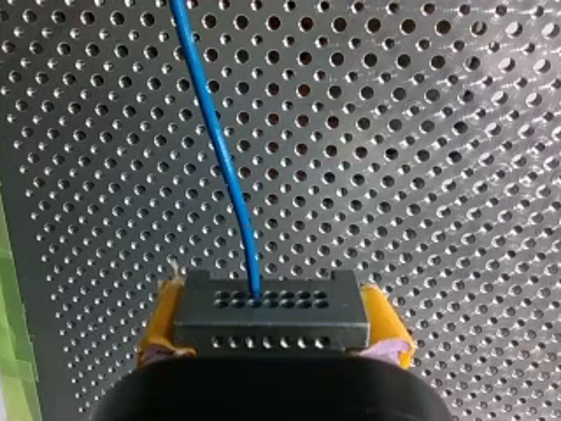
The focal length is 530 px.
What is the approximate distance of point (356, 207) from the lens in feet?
1.252

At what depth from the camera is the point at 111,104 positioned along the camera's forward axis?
14.35 inches

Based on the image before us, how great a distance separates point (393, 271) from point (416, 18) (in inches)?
7.03

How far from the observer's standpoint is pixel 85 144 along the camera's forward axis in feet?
1.251

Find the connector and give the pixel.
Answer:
[270,313]

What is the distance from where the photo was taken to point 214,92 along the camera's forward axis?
0.355 metres

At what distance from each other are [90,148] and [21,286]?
159 millimetres

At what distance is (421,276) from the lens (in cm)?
39.8

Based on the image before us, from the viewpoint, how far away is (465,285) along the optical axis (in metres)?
0.397

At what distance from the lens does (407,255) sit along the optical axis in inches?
15.53

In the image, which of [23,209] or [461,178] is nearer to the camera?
[461,178]

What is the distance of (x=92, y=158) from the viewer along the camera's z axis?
1.267 feet

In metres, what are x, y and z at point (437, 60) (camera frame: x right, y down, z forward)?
(0.095, -0.091, 0.329)

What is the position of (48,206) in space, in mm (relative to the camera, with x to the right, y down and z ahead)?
(-184, -3, 414)

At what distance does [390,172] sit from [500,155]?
0.070m

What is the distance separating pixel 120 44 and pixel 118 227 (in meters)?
0.140

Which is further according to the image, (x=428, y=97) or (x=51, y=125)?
(x=51, y=125)
